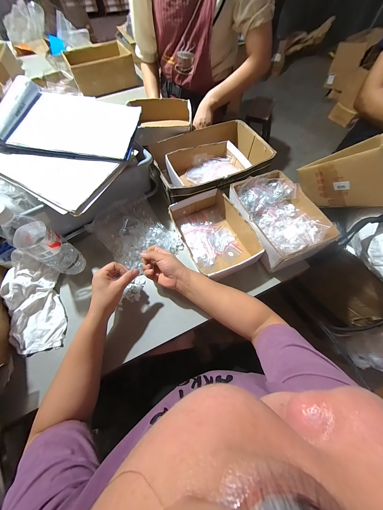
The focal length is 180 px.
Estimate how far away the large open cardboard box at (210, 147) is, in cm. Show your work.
Endpoints: (160, 178), (272, 147)
Actual size ≈ 38.8 cm
Apparent size = √((272 - 160)² + (178 - 147)²) = 116 px
Depth = focal length × actual size / apparent size = 180 × 38.8 / 116 = 60.2 cm
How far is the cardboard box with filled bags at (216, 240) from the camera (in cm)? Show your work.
Endpoints: (195, 195), (237, 271)
Actual size ≈ 24.3 cm
Apparent size = √((237 - 195)² + (271 - 195)²) = 87 px
Depth = focal length × actual size / apparent size = 180 × 24.3 / 87 = 50.3 cm
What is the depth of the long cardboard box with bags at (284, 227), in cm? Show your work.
Endpoints: (262, 174), (306, 258)
Actual size ≈ 26.4 cm
Apparent size = √((306 - 262)² + (258 - 174)²) = 95 px
Depth = focal length × actual size / apparent size = 180 × 26.4 / 95 = 50.0 cm
